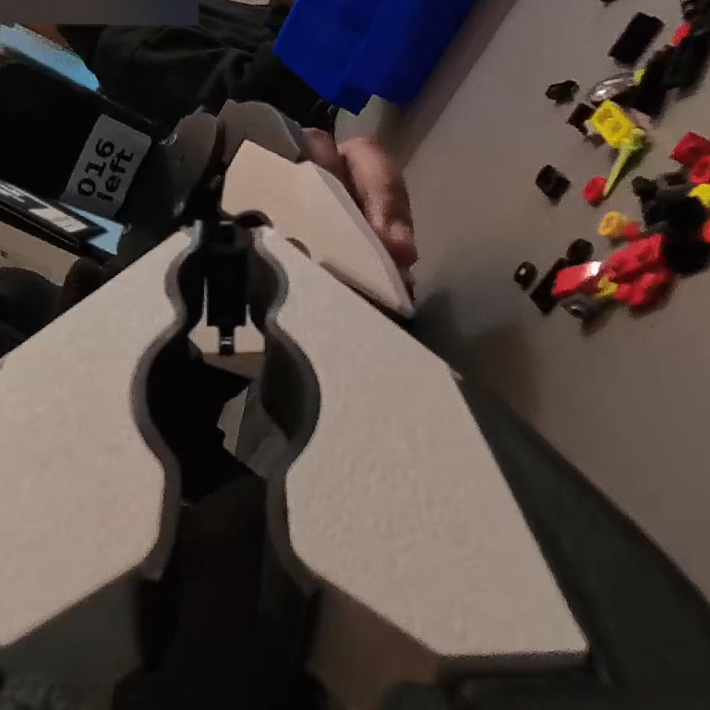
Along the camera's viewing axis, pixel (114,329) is 0.098 metres out.
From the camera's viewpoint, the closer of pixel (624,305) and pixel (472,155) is pixel (624,305).
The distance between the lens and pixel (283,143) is 0.231 metres.
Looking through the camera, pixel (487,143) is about 0.355 metres away.
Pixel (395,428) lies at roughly 0.089 metres from the camera.
